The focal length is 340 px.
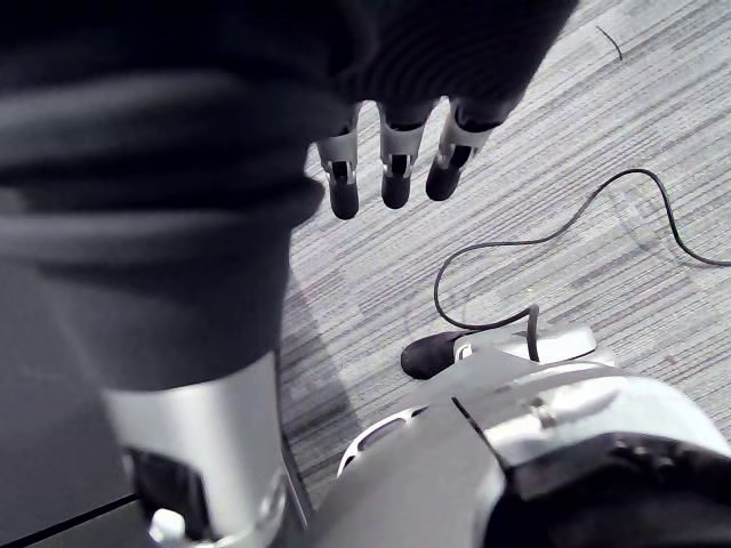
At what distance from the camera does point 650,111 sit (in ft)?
1.87

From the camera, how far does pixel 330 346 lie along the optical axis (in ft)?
2.23

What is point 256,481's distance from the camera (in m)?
0.09

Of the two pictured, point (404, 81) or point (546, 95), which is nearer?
point (404, 81)

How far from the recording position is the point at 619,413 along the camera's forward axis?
86 mm

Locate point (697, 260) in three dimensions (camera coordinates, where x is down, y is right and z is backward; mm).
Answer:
(-38, 523, -524)

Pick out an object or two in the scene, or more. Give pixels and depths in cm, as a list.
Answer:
- grey striped floor (595, 147): 58.8 cm

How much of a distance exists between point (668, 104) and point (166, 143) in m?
0.79

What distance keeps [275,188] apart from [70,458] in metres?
0.24

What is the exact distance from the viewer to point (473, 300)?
2.016 feet

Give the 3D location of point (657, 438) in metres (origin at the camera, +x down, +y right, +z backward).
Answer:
(0.035, 0.069, -0.078)

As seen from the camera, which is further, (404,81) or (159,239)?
(404,81)

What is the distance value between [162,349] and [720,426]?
724 millimetres

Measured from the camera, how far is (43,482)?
187 millimetres

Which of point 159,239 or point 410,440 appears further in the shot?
point 410,440

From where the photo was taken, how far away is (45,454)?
0.637 feet

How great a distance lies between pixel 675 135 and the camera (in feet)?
1.82

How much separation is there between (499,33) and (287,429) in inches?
27.99
